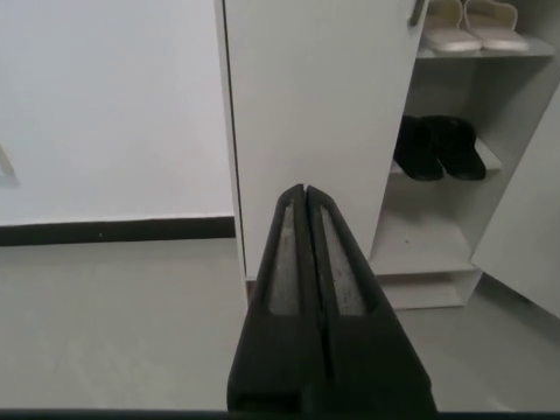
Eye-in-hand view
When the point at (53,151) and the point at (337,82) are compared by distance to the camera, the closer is the point at (337,82).
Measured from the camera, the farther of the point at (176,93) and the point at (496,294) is the point at (496,294).
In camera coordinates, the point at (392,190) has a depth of 821 millimetres.
